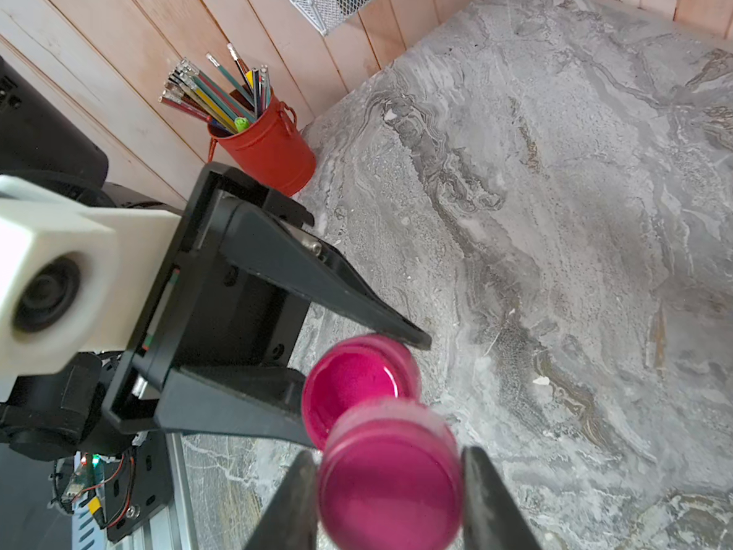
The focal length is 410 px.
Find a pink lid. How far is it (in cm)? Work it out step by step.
Pixel: (390, 473)
Edge pixels: (317, 484), (461, 484)
Apparent size = 461 - 317 = 144 px
True size ≈ 2.9 cm
Distance = focal length · true size / apparent size = 410 · 2.9 / 144 = 8.3 cm
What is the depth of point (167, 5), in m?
0.535
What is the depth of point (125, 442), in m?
0.430
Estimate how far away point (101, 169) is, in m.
0.182
